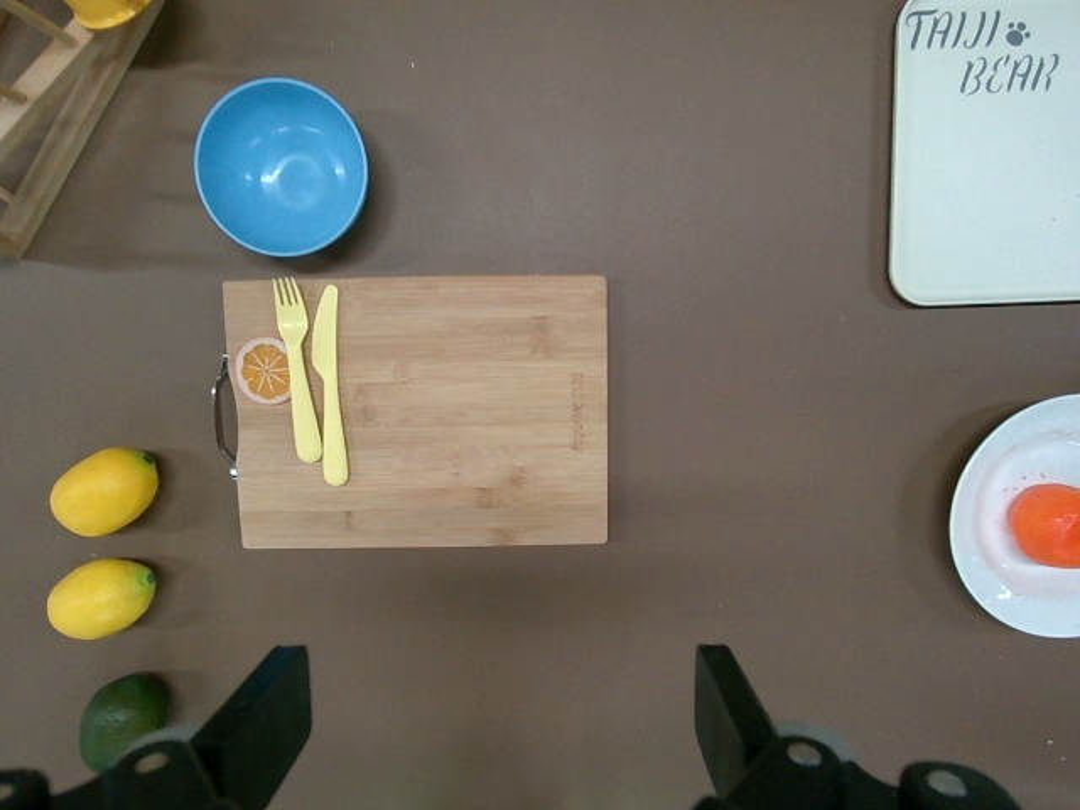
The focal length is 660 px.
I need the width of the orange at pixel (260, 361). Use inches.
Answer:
1.7 in.
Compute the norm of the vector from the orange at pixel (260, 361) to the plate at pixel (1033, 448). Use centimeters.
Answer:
69.1 cm.
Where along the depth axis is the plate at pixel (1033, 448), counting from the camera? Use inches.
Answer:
23.1 in.
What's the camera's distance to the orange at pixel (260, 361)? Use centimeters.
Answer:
55.9 cm.
